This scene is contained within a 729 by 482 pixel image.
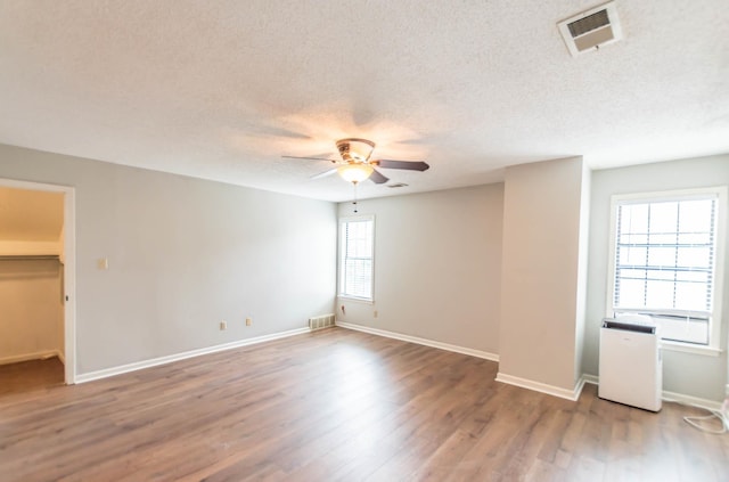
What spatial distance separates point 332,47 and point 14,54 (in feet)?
5.68

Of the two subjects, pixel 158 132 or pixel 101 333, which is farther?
pixel 101 333

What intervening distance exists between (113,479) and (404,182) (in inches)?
169

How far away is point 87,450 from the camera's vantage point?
2521 mm

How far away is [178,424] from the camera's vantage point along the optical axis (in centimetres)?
291

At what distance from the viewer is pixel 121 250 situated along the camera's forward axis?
4.09 meters

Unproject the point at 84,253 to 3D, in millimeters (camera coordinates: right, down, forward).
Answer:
(-3248, 146, 3807)

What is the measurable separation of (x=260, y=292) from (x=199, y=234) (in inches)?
54.3

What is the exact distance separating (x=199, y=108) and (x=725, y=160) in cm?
496

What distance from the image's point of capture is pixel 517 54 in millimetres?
1716

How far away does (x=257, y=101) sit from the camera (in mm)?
2318

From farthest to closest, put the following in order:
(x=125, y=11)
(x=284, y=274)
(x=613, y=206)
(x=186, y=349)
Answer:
(x=284, y=274) > (x=186, y=349) > (x=613, y=206) > (x=125, y=11)

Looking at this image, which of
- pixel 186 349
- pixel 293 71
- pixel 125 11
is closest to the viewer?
pixel 125 11

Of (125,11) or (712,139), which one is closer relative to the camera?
(125,11)

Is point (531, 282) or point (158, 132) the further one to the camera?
point (531, 282)

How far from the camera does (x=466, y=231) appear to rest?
5.10 m

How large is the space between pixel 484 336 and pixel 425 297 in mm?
1109

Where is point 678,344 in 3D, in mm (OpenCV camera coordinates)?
(3358, 1109, 3508)

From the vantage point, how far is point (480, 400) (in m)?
3.45

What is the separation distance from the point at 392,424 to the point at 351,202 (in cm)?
443

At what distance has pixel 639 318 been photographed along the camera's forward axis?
3.54 m

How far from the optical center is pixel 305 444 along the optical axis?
8.60ft

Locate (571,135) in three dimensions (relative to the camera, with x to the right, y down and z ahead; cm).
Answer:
(181, -93, 287)
